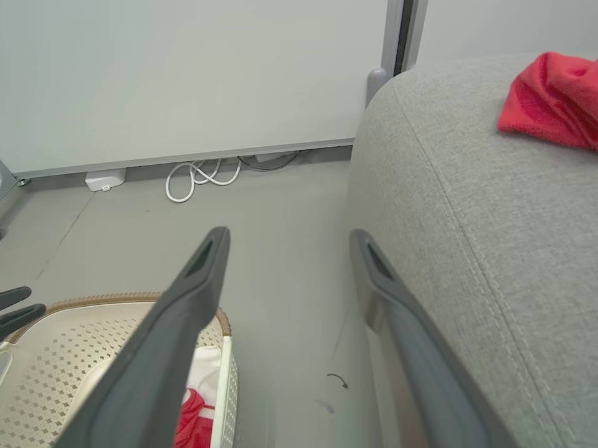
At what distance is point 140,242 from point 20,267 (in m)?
0.268

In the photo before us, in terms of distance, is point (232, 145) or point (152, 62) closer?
point (152, 62)

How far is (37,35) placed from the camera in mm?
534

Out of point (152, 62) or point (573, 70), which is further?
point (152, 62)

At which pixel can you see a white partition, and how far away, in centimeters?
[145,81], 61.3 centimeters

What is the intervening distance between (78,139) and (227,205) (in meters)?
0.386

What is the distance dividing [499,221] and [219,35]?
583 millimetres

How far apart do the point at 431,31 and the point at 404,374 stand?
69.7cm

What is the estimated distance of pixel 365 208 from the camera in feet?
1.170

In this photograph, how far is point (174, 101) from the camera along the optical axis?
649 mm

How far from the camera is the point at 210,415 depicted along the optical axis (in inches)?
14.57

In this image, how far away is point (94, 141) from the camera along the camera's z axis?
704 millimetres

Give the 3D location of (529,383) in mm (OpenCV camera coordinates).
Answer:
(107, 74, 139)

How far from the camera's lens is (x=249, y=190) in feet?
2.495

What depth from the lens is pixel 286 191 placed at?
29.44 inches

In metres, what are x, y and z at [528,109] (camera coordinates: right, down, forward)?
(0.168, -0.085, 0.220)

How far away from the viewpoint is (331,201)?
2.337 ft

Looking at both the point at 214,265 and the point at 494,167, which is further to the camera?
the point at 494,167
